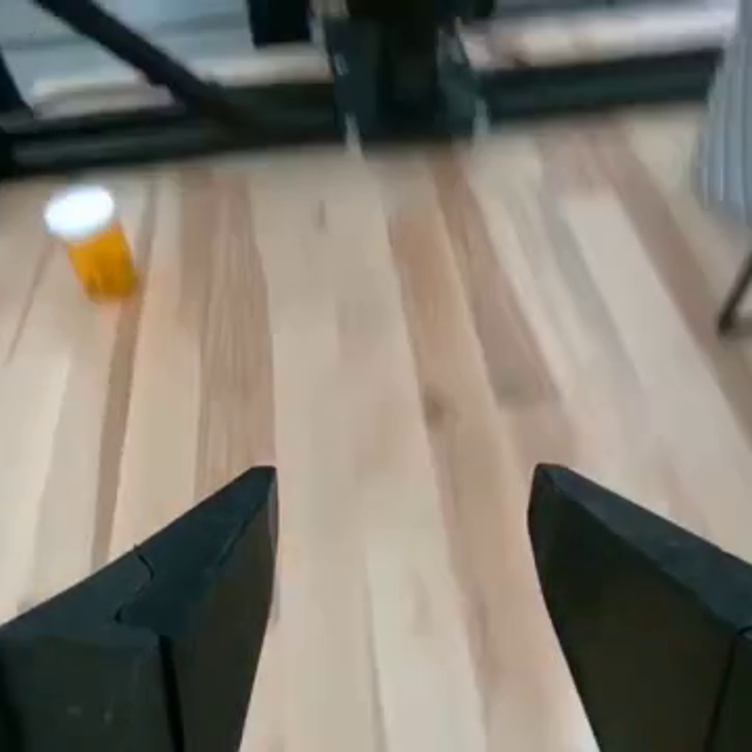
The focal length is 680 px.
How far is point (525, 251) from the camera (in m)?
0.482
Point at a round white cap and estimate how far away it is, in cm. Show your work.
Pixel: (80, 207)
Endpoints: (44, 214), (113, 214)
Span in pixels = 113 - 44 = 69 px
Real span ≈ 4.5 cm
Distance from the camera = focal length * real span / span in pixels = 680 * 4.5 / 69 = 44.3 cm
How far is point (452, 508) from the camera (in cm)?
36.0
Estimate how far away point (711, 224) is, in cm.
48.5
